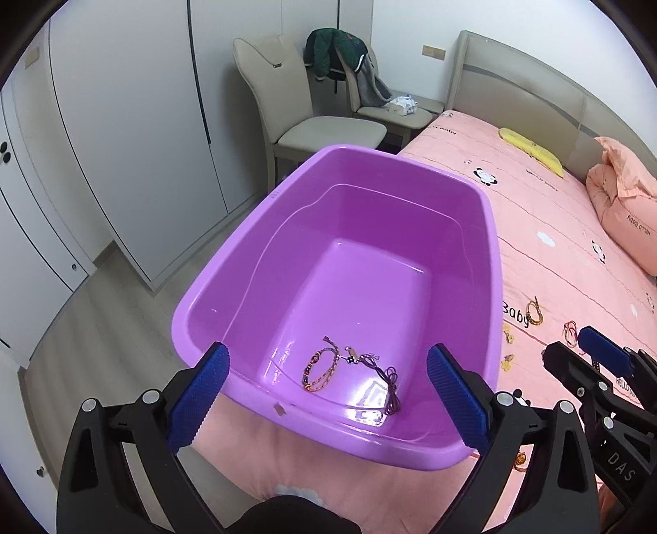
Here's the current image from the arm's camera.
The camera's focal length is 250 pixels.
(1) Need to know if the spot at (346,371) is further from the camera than the spot at (283,125). Write 1 for yes and 0 for no.
Solution: 0
(2) How far off is the spot at (283,125) from the spot at (256,389) in centimeters?
Solution: 103.9 cm
(3) Distance of the spot at (408,400) relative to the spot at (260,189) in centimeters?
Solution: 127.2 cm
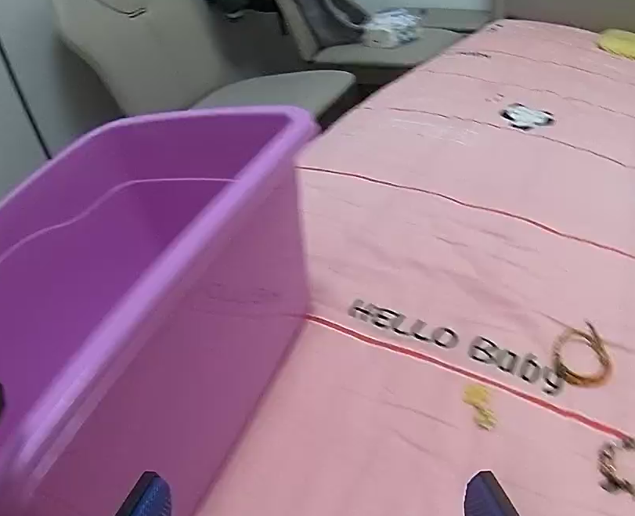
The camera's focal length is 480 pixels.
(4) Need to know if the spot at (173,175) is further from the camera than the spot at (31,308). Write 1 for yes and 0 for no.
Solution: 1
(5) How far off is the spot at (355,13) from the spot at (79,229) in centimeters?
Solution: 118.5 cm
(6) Distance of the spot at (327,485) relative to the spot at (34,419) in centimeters?
Solution: 21.2 cm
